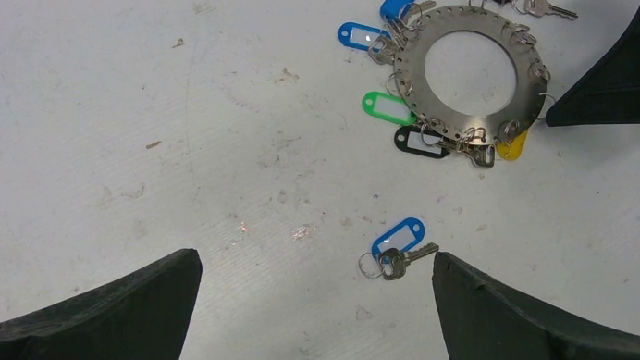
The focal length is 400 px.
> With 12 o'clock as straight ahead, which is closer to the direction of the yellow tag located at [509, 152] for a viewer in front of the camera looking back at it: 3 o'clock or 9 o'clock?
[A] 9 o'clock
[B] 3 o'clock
[A] 9 o'clock
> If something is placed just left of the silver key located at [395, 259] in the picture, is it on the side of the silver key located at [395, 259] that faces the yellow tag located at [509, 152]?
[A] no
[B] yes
[A] no
